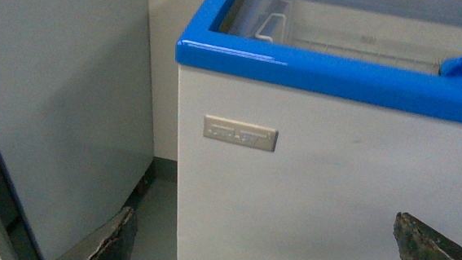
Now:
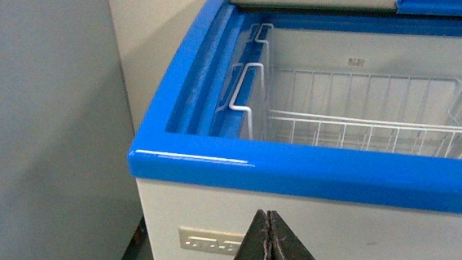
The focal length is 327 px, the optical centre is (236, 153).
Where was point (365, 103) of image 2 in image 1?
hidden
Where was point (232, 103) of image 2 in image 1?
[258, 33]
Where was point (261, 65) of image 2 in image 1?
[284, 16]
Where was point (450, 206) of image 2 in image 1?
[421, 109]
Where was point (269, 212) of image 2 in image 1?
on the gripper
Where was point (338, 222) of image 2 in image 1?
[334, 119]
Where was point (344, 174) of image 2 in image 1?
[344, 74]
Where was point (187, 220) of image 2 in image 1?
[214, 108]
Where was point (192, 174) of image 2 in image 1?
[227, 63]
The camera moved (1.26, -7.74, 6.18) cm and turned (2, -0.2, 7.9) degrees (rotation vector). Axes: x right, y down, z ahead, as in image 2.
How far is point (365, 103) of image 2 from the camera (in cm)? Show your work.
In image 1: hidden, so can't triangulate
Depth by eye ≈ 71.3 cm
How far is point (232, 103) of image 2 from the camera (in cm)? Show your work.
In image 1: (258, 33)
Lens distortion: small
Without the rotation = (258, 33) rotated by (-2, 0.2, -7.9) degrees = (243, 44)
Disparity in y = 44 − 103 = -59 px
Pixels from centre = 44 − 153 = -109 px
Depth = (focal length × move down − pixels from centre × move ahead) ÷ disparity = (327 × (-7.74) − (-109) × 6.18) ÷ (-59) = (-2530.98 − (-673.62)) ÷ (-59) = -1857.36 ÷ (-59) = 31.5 cm
